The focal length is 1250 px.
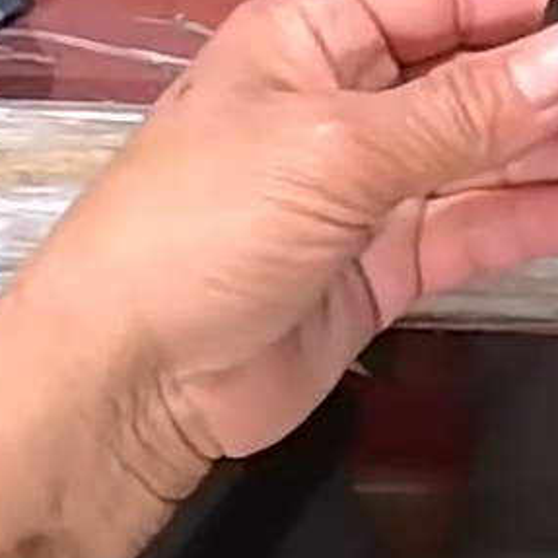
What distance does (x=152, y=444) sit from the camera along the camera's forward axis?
0.712ft

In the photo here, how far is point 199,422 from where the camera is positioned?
21.9 cm

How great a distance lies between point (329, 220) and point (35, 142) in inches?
3.55

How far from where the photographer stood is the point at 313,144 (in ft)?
0.66

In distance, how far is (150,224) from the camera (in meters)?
0.20

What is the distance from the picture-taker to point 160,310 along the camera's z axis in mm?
203

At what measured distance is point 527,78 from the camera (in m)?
0.21

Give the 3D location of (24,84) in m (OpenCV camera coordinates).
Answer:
(-0.058, -0.044, 0.281)

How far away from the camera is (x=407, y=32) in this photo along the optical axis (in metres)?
0.24

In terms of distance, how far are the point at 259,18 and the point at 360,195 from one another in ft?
0.14

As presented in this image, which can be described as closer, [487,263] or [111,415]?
[111,415]

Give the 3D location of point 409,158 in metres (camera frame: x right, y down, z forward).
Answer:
(0.022, -0.020, 0.206)

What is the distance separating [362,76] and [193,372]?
0.210ft

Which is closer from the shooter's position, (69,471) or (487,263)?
(69,471)

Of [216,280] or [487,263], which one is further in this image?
[487,263]

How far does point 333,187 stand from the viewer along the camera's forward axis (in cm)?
20.1

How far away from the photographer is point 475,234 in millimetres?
242

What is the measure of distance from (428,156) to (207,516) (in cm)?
21.8

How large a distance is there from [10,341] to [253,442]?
0.05 m

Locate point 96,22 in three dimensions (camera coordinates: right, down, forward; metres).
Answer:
(-0.041, -0.058, 0.278)
